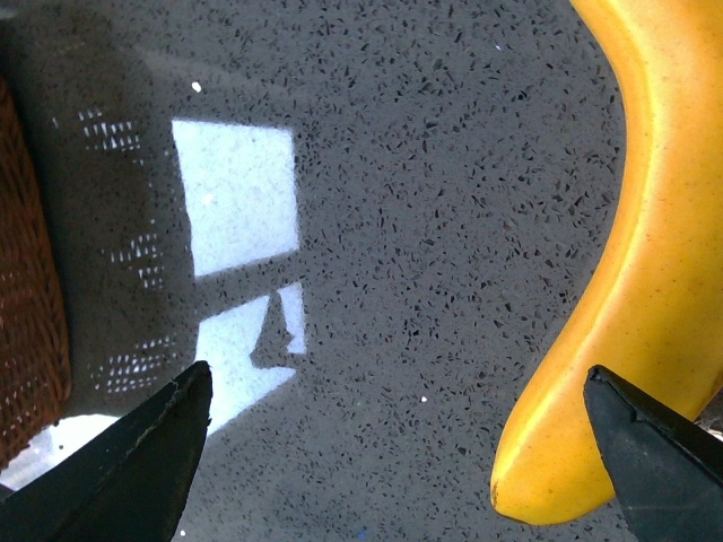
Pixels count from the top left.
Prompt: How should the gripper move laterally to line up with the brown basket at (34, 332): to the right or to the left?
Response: left

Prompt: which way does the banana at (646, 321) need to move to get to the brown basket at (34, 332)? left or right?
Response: left

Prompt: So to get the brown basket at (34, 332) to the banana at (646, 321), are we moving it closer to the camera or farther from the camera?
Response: closer

